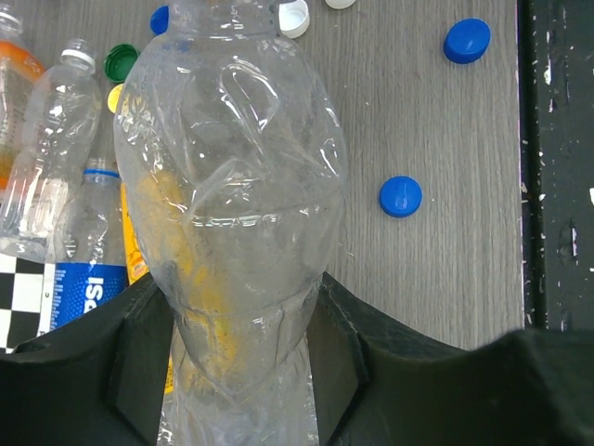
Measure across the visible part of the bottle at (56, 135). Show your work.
True size ≈ 20.5 cm
Endpoints: (22, 258), (83, 41)
Apparent size = √((83 - 22)² + (258 - 41)²) = 225 px
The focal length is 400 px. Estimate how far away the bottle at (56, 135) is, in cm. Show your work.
Distance from the camera = focal length × true size / apparent size = 400 × 20.5 / 225 = 36.4 cm
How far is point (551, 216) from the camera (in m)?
0.27
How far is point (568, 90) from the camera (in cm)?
28.0
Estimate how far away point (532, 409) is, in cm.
3.5
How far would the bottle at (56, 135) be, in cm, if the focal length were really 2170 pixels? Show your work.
Distance from the camera = focal length × true size / apparent size = 2170 × 20.5 / 225 = 197.7 cm
